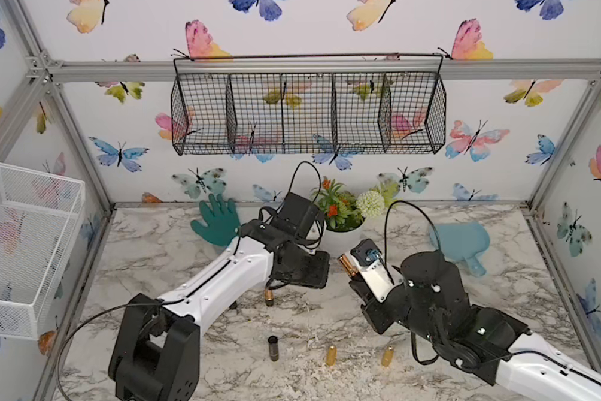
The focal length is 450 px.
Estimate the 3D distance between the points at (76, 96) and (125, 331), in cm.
73.2
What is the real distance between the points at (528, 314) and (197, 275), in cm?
79.0
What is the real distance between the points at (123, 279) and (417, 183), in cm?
80.0
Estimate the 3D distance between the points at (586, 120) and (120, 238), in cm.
115.8
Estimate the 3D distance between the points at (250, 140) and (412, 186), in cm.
45.7
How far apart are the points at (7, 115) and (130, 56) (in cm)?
27.1
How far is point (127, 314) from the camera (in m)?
0.526
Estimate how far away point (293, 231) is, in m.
0.725
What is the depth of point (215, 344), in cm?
97.1
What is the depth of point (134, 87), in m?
1.001
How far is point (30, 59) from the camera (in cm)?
91.3
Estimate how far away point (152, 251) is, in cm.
113.8
